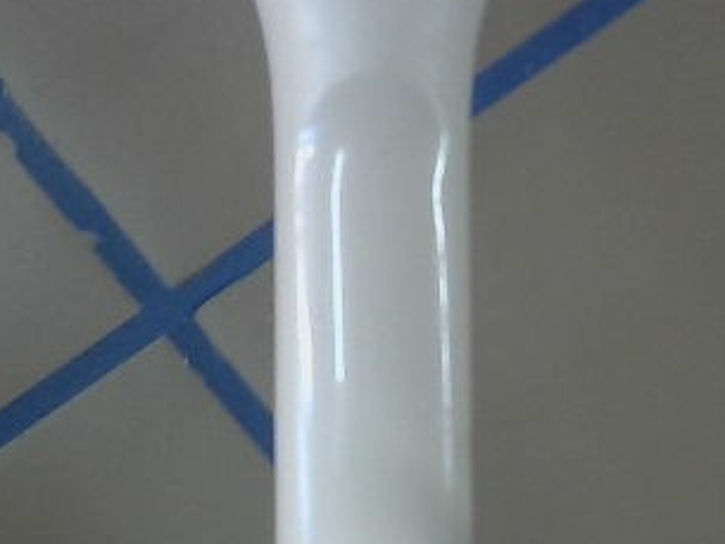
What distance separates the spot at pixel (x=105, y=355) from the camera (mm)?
304

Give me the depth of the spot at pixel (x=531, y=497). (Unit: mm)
363

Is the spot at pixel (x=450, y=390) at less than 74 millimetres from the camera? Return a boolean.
false

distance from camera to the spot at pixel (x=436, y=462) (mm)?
131

